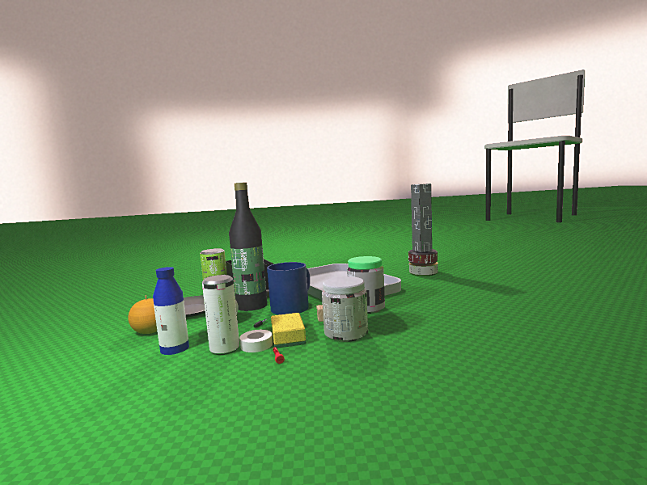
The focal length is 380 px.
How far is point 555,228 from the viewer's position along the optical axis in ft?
6.150

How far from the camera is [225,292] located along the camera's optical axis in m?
0.656

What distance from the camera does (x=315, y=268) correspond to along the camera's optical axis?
1.206m

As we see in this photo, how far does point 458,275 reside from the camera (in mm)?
1109

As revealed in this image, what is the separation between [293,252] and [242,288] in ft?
2.461

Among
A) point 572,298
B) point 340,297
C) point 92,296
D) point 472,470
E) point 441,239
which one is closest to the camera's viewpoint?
point 472,470

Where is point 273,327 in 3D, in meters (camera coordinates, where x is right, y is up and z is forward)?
(-0.091, -0.157, 0.699)

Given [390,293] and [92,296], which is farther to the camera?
[92,296]

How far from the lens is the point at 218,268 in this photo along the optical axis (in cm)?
103.9

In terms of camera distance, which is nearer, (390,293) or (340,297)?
(340,297)

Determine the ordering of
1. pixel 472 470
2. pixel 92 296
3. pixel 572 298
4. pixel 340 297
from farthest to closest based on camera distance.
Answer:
pixel 92 296
pixel 572 298
pixel 340 297
pixel 472 470

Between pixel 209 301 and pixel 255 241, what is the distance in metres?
0.259

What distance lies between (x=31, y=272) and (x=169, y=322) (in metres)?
1.250

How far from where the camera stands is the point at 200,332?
78.3cm

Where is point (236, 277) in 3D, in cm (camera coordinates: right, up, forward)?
(-20.5, -8.3, 89.7)

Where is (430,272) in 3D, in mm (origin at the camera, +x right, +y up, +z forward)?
(314, -89, 1115)

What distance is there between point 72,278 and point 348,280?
3.842 ft

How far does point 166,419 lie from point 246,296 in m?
0.419

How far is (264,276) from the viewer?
92.0 cm

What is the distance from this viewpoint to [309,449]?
419 mm

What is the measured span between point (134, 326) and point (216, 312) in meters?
0.229

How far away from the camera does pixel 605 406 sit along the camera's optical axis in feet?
1.522

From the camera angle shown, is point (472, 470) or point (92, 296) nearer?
point (472, 470)
